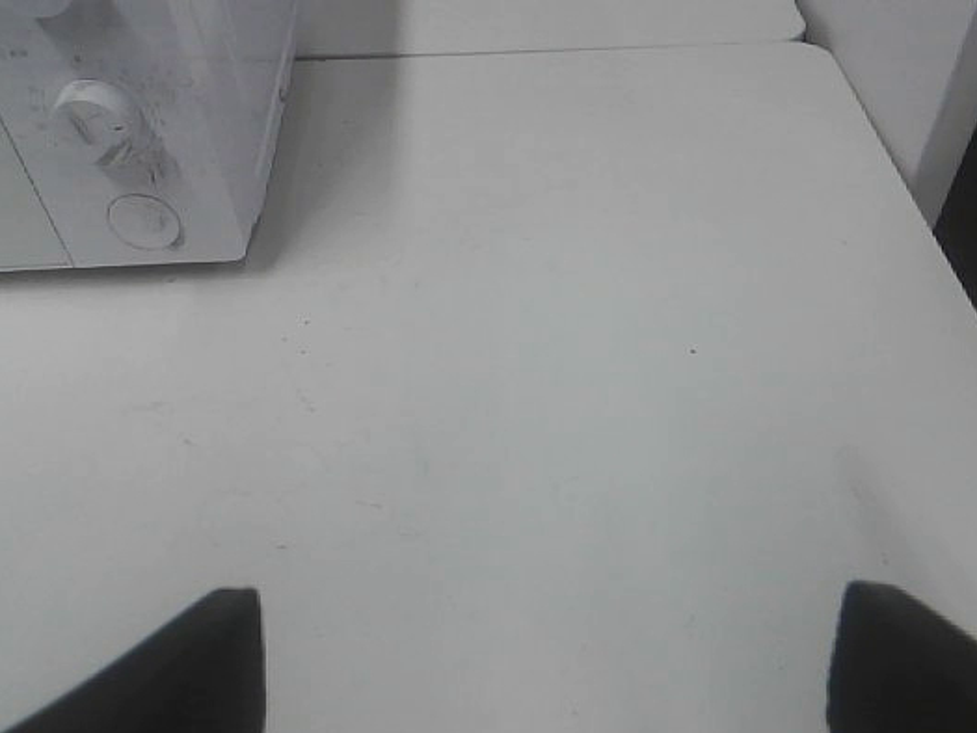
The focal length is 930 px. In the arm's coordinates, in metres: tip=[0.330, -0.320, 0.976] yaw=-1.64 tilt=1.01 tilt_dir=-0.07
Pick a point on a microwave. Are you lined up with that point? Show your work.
Microwave: at (123, 131)
Spot straight below the gripper: below the picture
Offset right in the picture ≈ -0.189 m
Offset up in the picture ≈ 0.318 m
Picture right, in the arm's axes = (cos(yaw), sin(yaw)) = (cos(-1.64), sin(-1.64)) = (-0.069, -0.998)
Picture up, in the arm's axes = (-sin(yaw), cos(yaw)) = (0.998, -0.069)
Move = offset right × picture right + offset up × picture up = -0.189 × (-0.069, -0.998) + 0.318 × (0.998, -0.069) = (0.330, 0.167) m
Goal = tip + move = (0.330, -0.320) + (0.330, 0.167) = (0.660, -0.153) m
Distance to move = √(0.330² + 0.167²) = 0.370 m
Lined up (within 0.02 m)? 0.370 ≥ 0.02, so no
